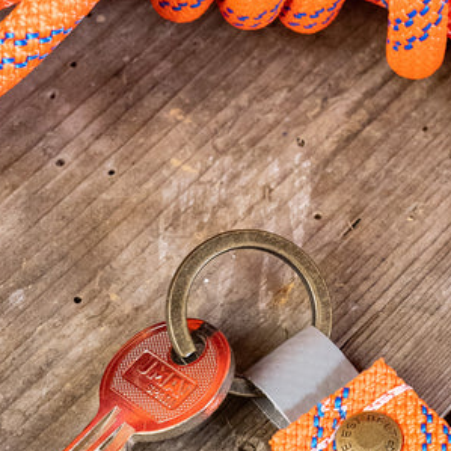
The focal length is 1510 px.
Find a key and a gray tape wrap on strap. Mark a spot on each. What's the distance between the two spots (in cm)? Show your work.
Key: at (107, 438), depth ≈ 22.7 cm
Gray tape wrap on strap: at (299, 376), depth ≈ 23.0 cm
Difference in the image plane ≈ 3.0 cm
Depth difference = 23.0 - 22.7 = 0.3 cm
Total distance = √(difference in the image plane² + depth difference²) = √(3.0² + 0.3²) = 3.0 cm
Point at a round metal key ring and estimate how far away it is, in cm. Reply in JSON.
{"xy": [227, 246], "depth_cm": 22.6}
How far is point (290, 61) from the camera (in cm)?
25.5
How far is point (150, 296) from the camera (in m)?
0.243
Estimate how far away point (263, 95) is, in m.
0.253
